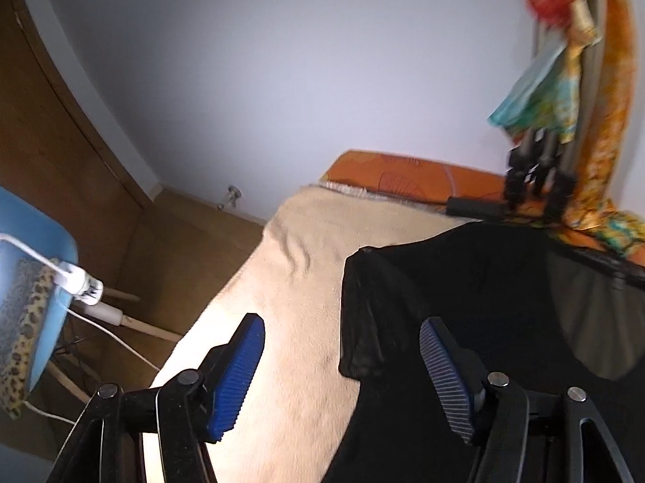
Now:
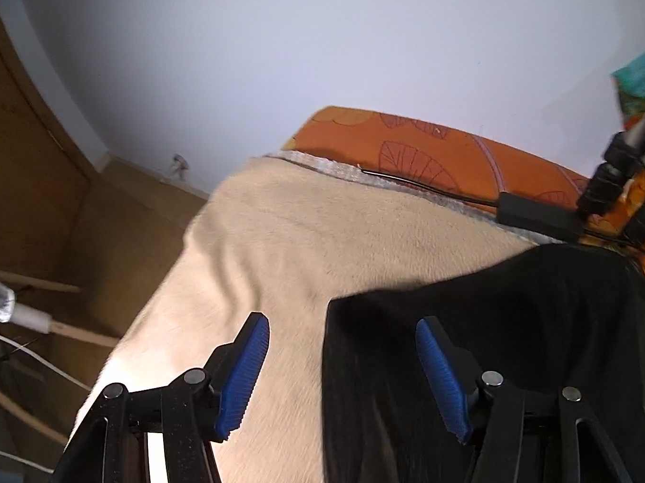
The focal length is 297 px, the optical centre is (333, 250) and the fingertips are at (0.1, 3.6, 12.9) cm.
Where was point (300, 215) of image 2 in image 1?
[331, 218]
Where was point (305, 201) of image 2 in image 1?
[333, 209]
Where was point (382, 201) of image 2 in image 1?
[377, 207]
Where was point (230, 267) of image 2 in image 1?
[292, 247]
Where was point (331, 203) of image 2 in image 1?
[348, 210]
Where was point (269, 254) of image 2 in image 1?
[315, 239]
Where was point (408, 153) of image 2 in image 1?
[397, 179]
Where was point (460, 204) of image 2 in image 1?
[424, 206]
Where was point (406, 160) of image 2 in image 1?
[395, 183]
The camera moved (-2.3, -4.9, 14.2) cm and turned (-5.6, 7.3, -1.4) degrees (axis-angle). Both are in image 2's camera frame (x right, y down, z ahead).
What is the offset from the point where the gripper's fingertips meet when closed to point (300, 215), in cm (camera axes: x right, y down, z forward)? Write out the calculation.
Same point in image 1: (331, 218)
Lens distortion: small
Without the rotation = (331, 218) rotated by (5.6, -7.3, 1.4) degrees = (294, 187)
Shift in y = 187 - 215 = -28 px
Pixels from centre = 187 - 250 = -63 px
Depth = (focal length · move down - pixels from centre · move ahead) / shift = (297 · (-4.9) - (-63) · 14.2) / (-28) = (-1455.3 - (-894.6)) / (-28) = -560.7 / (-28) = 20.0 cm
Right of the camera = (x - centre x) · depth / focal length = (300 - 333) · 20.0 / 297 = -2.2 cm
Down from the camera = (y - centre y) · depth / focal length = (215 - 250) · 20.0 / 297 = -2.4 cm
Offset = (right, down, depth) - fingertips = (-2.2, -2.4, 20.0) - (0.1, 3.6, 12.9) = (-2.3, -6.0, 7.1) cm
Between the fingers? no
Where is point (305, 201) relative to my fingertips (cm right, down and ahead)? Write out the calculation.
Same point in image 1: (333, 209)
Lens distortion: small
Without the rotation = (333, 209) rotated by (5.6, -7.3, 1.4) degrees = (296, 178)
Shift in y = 178 - 201 = -23 px
Pixels from centre = 178 - 250 = -72 px
Depth = (focal length · move down - pixels from centre · move ahead) / shift = (297 · (-4.9) - (-72) · 14.2) / (-23) = (-1455.3 - (-1022.4)) / (-23) = -432.9 / (-23) = 18.8 cm
Right of the camera = (x - centre x) · depth / focal length = (305 - 333) · 18.8 / 297 = -1.8 cm
Down from the camera = (y - centre y) · depth / focal length = (201 - 250) · 18.8 / 297 = -3.1 cm
Offset = (right, down, depth) - fingertips = (-1.8, -3.1, 18.8) - (0.1, 3.6, 12.9) = (-1.9, -6.7, 5.9) cm
Between the fingers? no
